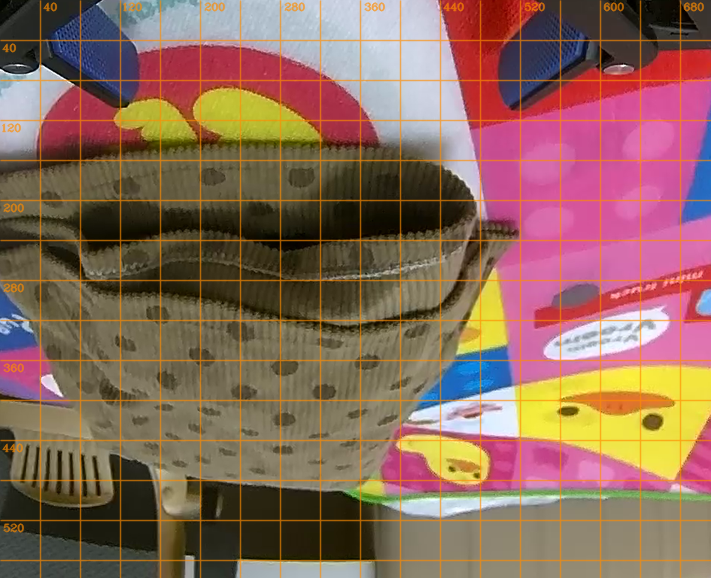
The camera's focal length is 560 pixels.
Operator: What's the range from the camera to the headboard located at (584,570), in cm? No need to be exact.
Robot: It's roughly 114 centimeters from the lens.
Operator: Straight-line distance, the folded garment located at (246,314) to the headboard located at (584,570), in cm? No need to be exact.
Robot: Close to 130 centimeters.
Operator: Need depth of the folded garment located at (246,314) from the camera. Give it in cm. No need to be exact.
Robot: That's 19 centimeters.
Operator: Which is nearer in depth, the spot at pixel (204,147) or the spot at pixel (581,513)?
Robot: The spot at pixel (204,147) is the nearer one.
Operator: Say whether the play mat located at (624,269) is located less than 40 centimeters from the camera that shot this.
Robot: Yes
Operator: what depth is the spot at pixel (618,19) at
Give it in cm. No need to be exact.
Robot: Roughly 7 centimeters.
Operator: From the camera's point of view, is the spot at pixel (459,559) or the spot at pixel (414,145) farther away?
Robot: Probably the spot at pixel (459,559).
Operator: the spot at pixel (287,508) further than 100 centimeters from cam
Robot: Yes
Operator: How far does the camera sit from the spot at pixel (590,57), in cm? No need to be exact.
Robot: Somewhere near 9 centimeters.
